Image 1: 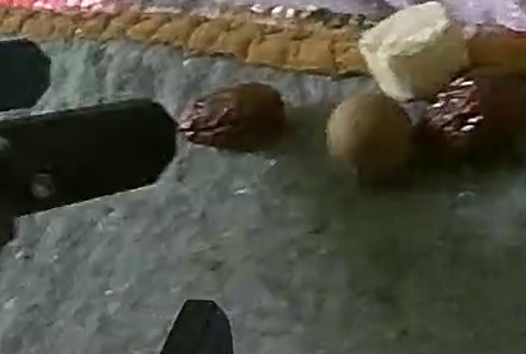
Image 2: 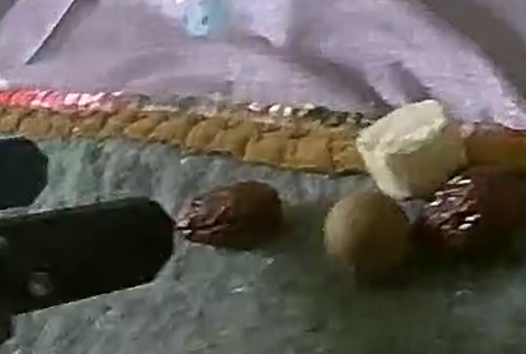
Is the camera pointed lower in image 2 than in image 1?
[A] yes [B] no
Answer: B
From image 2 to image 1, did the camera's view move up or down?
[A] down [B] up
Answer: A
